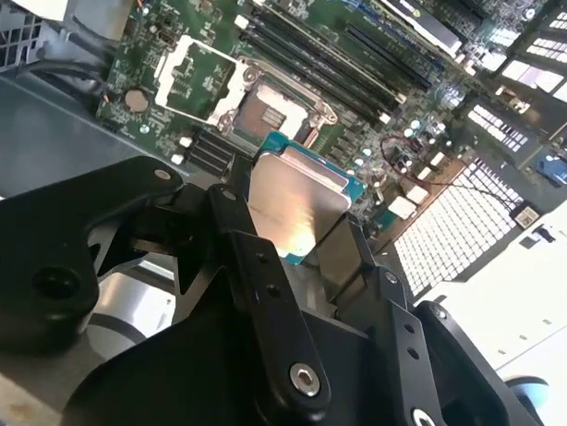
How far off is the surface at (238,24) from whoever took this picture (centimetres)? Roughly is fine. About 28 cm.
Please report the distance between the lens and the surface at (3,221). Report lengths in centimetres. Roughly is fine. About 7 cm.
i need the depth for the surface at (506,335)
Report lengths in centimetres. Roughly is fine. About 53 cm.
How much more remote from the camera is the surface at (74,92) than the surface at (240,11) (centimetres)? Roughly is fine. About 7 cm.
